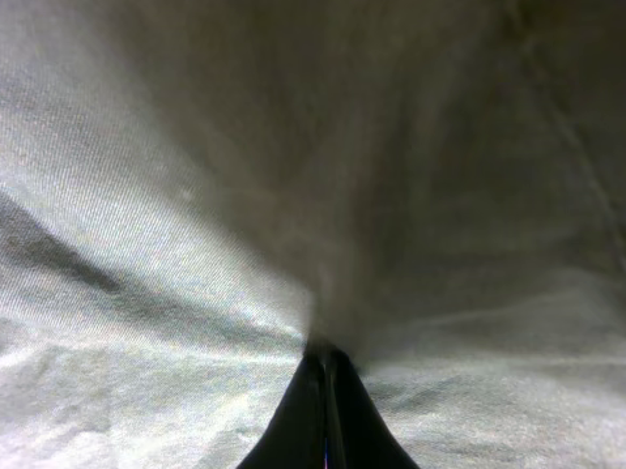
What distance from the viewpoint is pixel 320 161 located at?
0.078 meters

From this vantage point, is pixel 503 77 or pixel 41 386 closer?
pixel 503 77

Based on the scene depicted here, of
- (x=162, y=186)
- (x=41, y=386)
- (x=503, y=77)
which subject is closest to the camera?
(x=503, y=77)

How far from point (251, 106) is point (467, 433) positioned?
0.095m

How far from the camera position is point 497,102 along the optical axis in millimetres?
66

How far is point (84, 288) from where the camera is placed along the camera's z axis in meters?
0.100

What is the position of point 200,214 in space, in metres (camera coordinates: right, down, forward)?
(-0.023, -0.004, 0.087)

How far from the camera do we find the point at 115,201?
8.8cm

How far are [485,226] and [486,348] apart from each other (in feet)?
0.101

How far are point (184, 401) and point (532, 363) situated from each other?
0.093m

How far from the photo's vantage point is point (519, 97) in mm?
65

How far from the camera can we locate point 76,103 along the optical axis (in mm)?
75

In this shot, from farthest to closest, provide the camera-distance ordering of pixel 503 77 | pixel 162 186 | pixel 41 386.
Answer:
pixel 41 386 → pixel 162 186 → pixel 503 77

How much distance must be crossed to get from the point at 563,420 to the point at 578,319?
0.103 feet

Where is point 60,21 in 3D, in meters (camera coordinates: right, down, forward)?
(-0.039, -0.033, 0.066)

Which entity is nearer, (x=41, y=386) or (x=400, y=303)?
(x=400, y=303)

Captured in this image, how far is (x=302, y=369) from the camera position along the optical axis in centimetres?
8.4

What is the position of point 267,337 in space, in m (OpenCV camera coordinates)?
(-0.011, 0.025, 0.102)

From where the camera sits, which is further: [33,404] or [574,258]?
[33,404]

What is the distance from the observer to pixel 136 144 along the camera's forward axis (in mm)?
79

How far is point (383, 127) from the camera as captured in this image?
0.238ft

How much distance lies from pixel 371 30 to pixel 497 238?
0.145 feet
